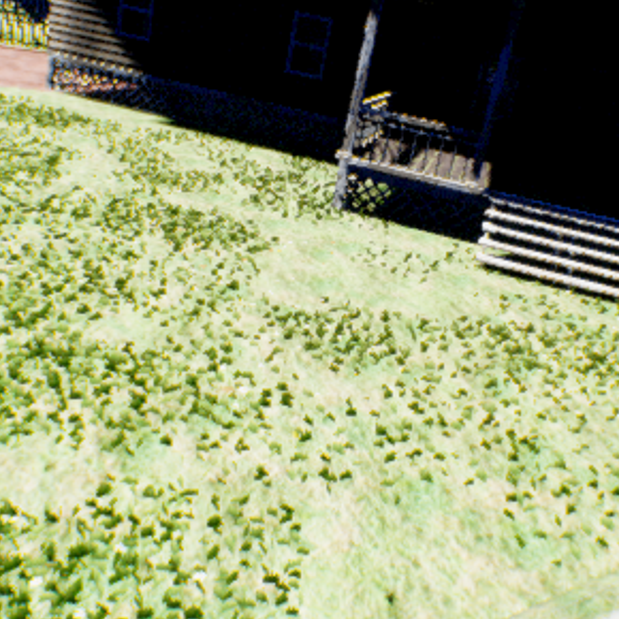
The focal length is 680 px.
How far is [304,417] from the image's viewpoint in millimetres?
6528

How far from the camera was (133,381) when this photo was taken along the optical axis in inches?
258

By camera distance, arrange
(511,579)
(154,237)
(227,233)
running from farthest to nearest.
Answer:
(227,233) > (154,237) > (511,579)

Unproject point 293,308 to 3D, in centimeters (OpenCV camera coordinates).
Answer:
(-18, -6, 871)

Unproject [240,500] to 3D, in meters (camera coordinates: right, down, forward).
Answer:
(-0.50, 1.38, 5.30)

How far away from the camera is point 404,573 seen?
499 cm

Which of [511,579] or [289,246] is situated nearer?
[511,579]

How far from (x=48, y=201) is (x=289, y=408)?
20.4 ft

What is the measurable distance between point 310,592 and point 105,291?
4.70m

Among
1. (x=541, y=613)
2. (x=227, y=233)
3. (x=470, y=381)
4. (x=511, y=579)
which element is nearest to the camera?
(x=541, y=613)

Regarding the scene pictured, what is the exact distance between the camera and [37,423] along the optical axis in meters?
5.79

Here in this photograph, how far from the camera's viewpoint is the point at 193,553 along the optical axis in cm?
483

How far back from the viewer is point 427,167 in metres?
14.0

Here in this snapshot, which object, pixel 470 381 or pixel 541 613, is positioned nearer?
pixel 541 613

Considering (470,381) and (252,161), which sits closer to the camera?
(470,381)

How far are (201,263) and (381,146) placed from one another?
7.37m

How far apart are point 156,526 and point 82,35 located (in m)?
17.5

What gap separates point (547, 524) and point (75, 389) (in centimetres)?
418

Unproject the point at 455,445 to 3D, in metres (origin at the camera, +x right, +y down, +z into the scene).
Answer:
(1.39, 1.23, 6.54)

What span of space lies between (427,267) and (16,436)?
23.5ft

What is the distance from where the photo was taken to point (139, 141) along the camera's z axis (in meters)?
15.7

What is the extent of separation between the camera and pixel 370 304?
9.28 meters

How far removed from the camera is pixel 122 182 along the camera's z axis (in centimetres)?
1250
